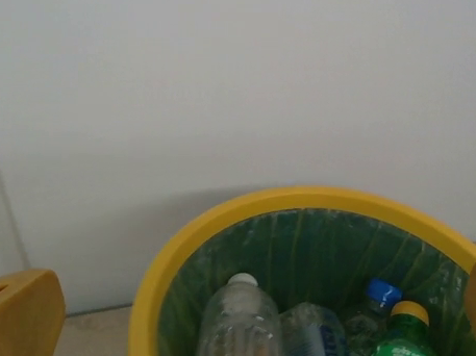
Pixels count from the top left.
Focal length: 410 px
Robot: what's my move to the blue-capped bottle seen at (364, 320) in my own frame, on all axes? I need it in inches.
3.6 inches to the right, 9.1 inches down, 7.1 inches forward
